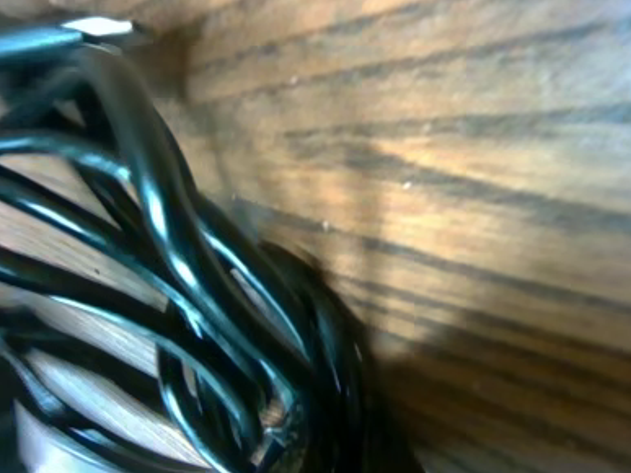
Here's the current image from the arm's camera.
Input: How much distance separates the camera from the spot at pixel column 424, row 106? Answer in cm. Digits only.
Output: 6.6
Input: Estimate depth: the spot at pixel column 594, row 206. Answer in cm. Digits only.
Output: 5.5
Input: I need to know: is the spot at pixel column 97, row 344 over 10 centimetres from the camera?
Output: yes
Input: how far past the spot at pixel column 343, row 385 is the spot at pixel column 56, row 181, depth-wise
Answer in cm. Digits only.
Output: 5.9
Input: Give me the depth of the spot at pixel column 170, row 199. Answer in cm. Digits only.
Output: 7.5
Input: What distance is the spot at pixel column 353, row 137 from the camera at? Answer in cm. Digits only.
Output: 7.6
